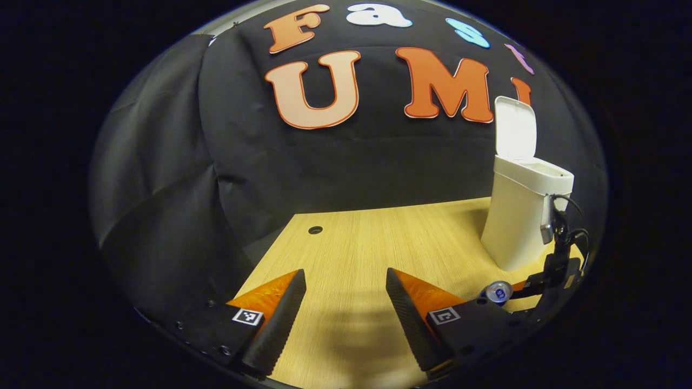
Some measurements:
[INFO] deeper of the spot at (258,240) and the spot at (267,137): spot at (258,240)
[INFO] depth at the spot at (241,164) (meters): 0.570
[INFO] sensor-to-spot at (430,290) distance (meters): 0.095
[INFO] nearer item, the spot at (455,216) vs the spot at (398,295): spot at (398,295)
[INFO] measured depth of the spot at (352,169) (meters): 0.616
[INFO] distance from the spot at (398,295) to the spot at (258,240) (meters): 0.744
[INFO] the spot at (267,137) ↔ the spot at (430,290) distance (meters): 0.673
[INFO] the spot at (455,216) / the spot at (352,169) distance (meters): 0.433
